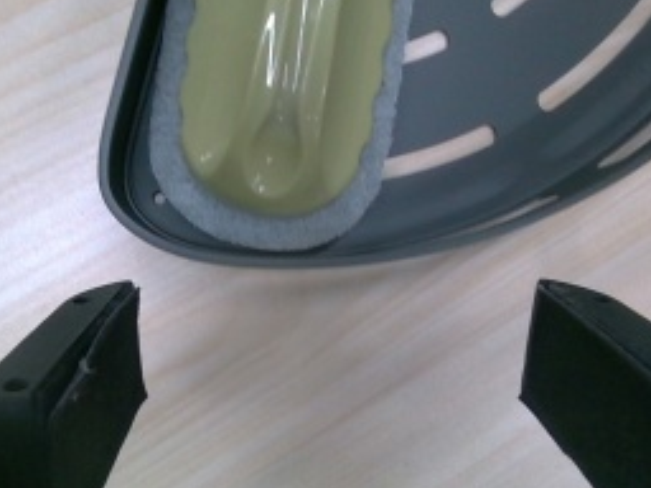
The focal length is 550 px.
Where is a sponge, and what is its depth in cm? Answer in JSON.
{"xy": [270, 143], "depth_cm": 16.4}
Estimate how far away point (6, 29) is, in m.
0.19
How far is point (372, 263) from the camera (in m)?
0.20
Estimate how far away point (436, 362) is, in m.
0.22
